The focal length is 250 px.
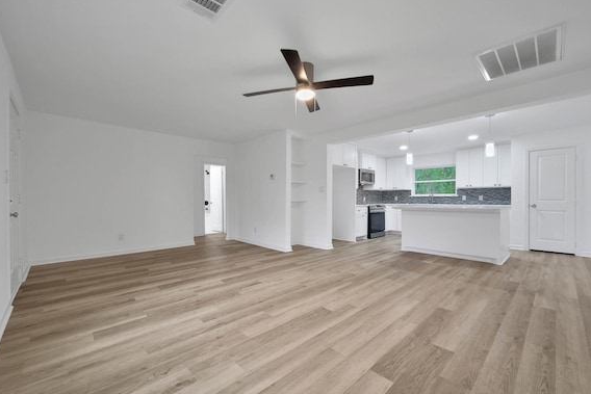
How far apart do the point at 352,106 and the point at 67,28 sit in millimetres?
3164

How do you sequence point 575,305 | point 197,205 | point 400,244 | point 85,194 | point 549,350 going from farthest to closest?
point 197,205 > point 400,244 > point 85,194 > point 575,305 > point 549,350

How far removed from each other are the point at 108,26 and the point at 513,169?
282 inches

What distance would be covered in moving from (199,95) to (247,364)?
315cm

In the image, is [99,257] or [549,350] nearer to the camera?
[549,350]

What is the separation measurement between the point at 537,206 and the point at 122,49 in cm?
737

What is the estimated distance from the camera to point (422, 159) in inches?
297

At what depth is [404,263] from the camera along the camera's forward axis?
410cm

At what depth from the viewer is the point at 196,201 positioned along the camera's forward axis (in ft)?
23.3

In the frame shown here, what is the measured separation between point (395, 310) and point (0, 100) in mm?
3922

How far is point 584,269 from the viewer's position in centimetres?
377

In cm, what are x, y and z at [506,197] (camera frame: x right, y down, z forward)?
(510, 1, 605)

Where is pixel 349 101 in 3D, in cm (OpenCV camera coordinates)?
(75, -133, 348)

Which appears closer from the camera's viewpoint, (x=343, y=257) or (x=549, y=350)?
(x=549, y=350)

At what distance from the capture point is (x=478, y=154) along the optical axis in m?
6.28

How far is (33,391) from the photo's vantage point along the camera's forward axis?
135cm

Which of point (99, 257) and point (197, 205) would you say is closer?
point (99, 257)

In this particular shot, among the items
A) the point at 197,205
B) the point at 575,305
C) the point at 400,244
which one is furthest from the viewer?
the point at 197,205

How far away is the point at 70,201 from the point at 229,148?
3.32 meters

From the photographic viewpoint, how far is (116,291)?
2.82 metres

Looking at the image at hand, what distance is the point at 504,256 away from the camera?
426cm

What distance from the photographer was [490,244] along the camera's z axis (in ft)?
13.5

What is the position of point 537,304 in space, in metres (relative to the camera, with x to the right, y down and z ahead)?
(2.45, 1.09, 2.53)
